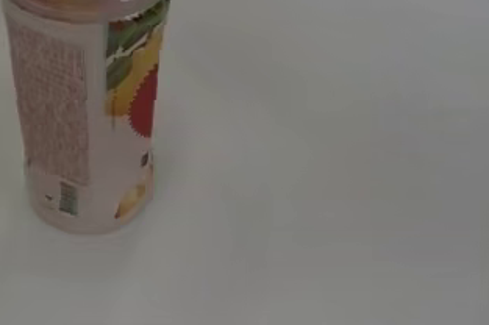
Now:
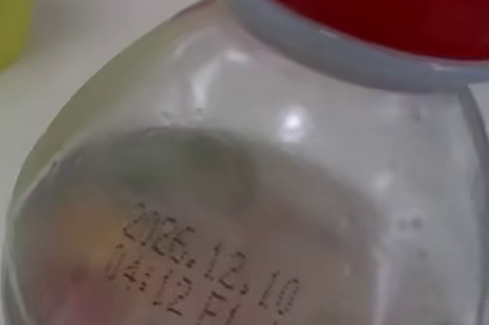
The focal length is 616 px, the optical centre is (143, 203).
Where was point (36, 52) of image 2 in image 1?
out of view
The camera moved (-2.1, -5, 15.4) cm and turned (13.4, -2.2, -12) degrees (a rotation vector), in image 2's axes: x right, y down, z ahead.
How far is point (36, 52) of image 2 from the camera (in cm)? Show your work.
In image 1: out of view, so can't triangulate
Depth ≈ 37.4 cm
